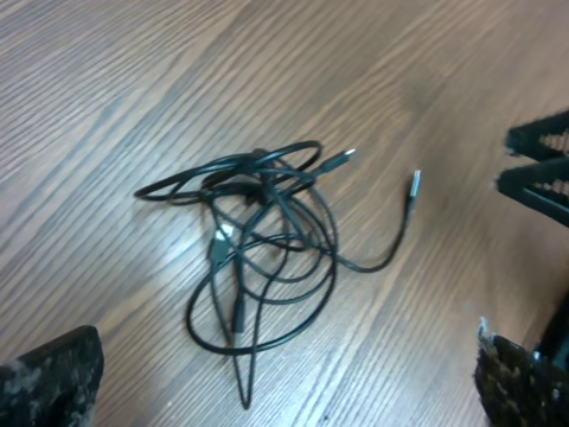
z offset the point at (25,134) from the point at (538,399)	221 mm.
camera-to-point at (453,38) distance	451 mm.
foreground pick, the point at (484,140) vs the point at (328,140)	The point at (328,140).
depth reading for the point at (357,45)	403 mm.
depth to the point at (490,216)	438 mm.
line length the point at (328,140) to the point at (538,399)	325 mm.
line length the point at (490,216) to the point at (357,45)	245 mm.
